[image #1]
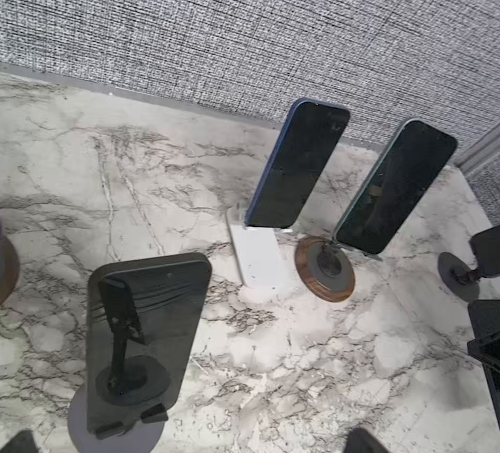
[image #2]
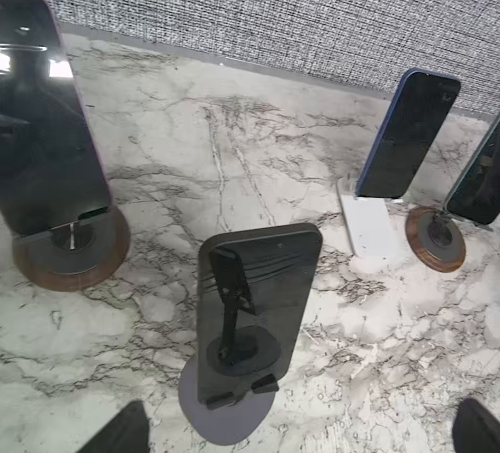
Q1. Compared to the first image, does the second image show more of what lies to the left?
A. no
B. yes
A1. B.

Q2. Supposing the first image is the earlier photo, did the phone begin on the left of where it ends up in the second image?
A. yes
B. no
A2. A.

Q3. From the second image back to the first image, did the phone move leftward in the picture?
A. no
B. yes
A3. B.

